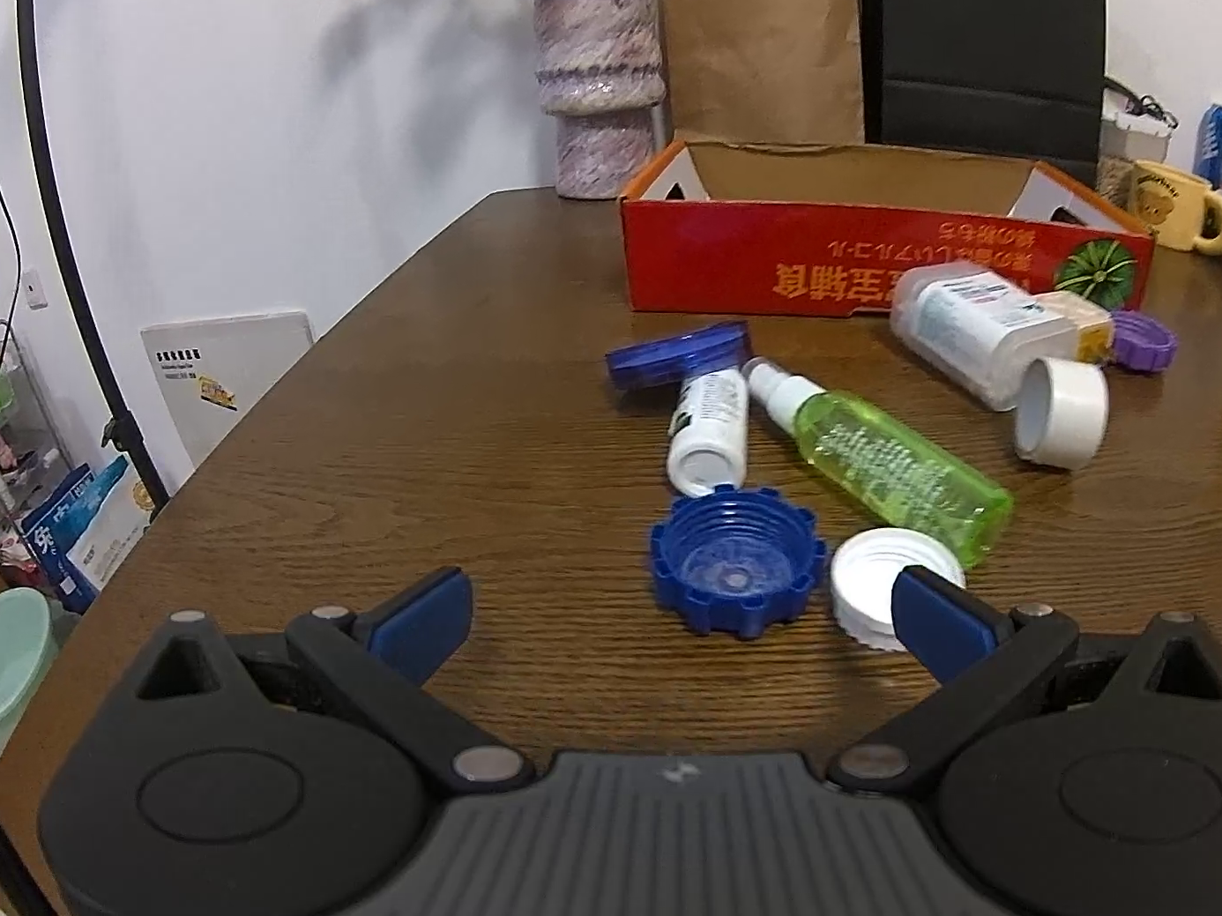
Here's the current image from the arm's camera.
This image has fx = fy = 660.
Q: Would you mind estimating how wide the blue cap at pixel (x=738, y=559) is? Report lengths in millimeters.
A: 51mm
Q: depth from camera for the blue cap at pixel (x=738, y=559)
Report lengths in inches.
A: 7.8in
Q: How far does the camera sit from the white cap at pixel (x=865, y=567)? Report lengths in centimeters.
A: 19.2cm
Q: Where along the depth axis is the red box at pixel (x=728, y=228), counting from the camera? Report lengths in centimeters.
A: 35.6cm
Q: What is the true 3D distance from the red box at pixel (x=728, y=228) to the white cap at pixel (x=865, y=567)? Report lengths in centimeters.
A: 22.3cm
